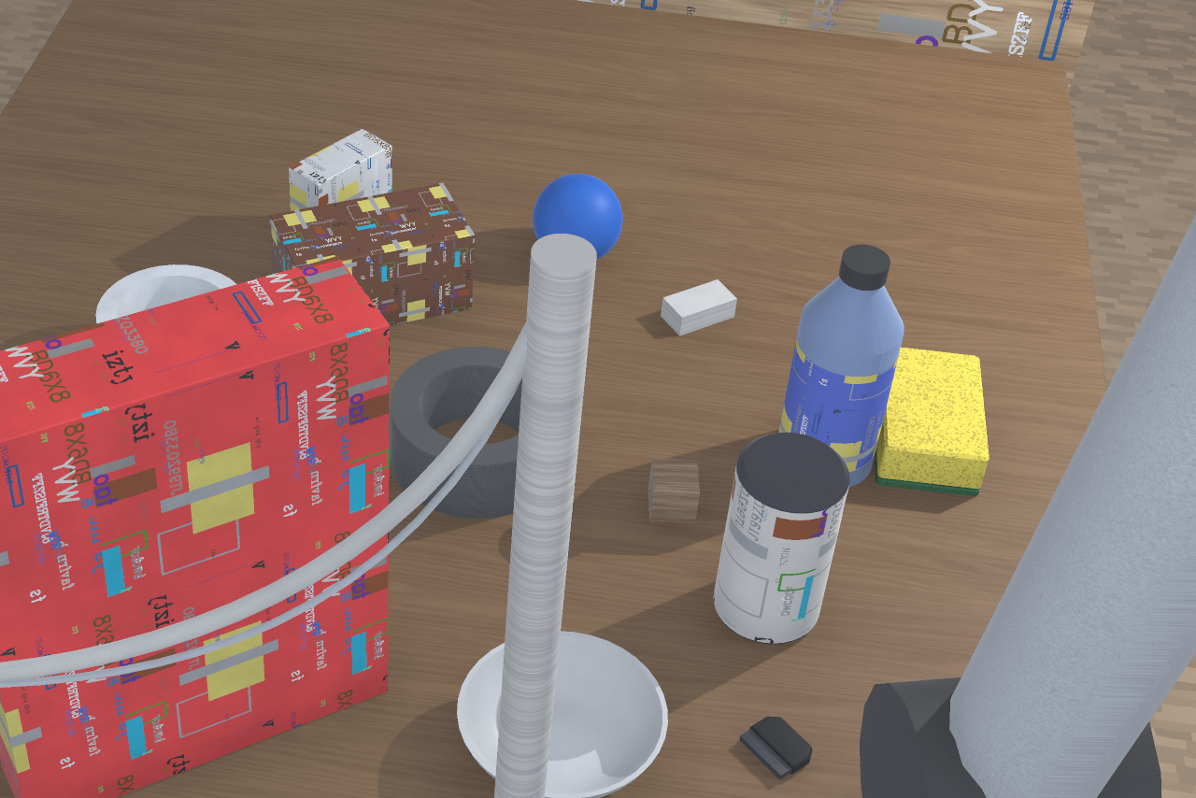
The depth of the sponge at (933, 424) is 127 cm.
Between the box at (387, 249) and the surface at (630, 100), the nearer to the camera turns out to be the box at (387, 249).
From where the picture was taken, the ball at (579, 211) is about 138 cm away.
Measured in 3D, the distance from the ball at (579, 211) to the surface at (599, 290) is 6 cm.
The surface at (192, 565) and the surface at (140, 155) differ in depth, and the closer of them is the surface at (192, 565).
The block at (698, 307) has a depth from the camera of 137 cm.
As for the surface at (1081, 605) and the surface at (599, 290), the farther away is the surface at (599, 290).
